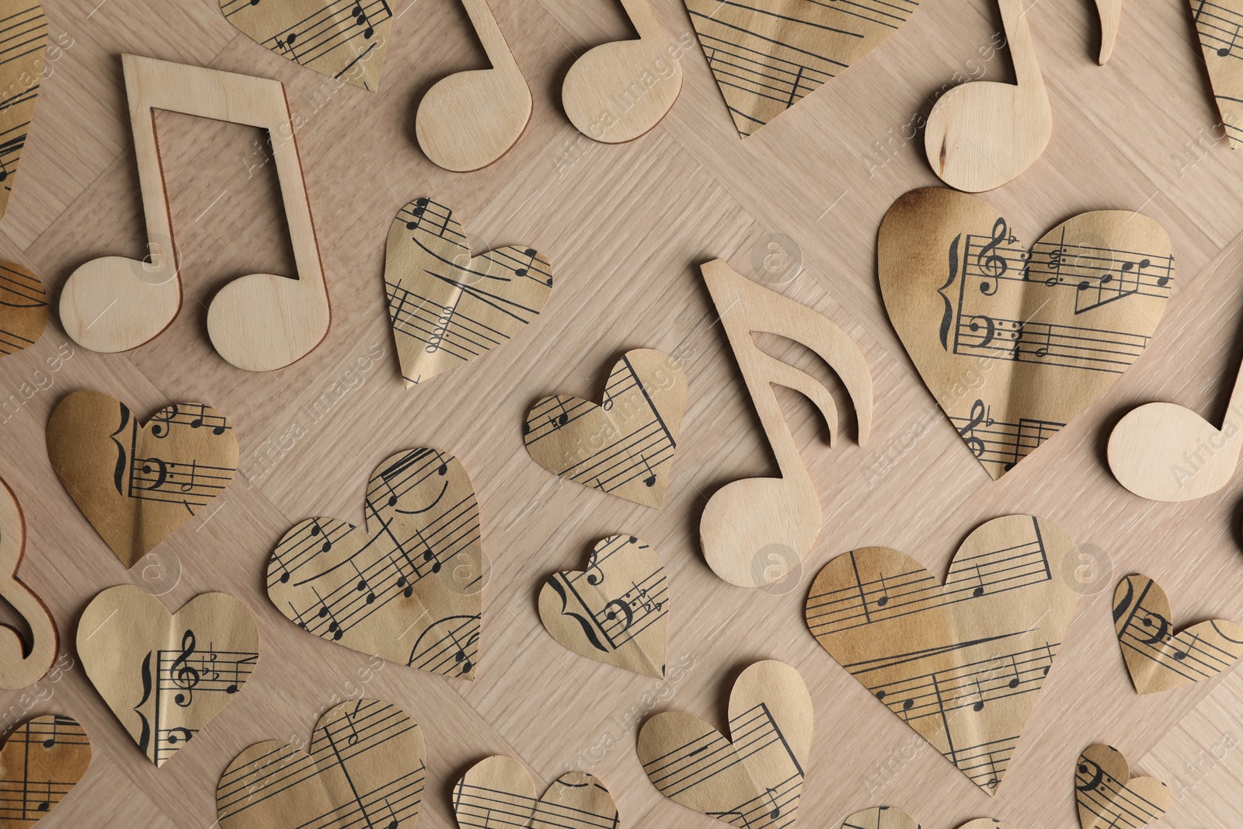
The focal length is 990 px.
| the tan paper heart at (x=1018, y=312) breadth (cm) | 7 |
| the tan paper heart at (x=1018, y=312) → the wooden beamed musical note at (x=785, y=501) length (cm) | 8 |
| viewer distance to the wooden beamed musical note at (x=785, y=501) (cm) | 27 |
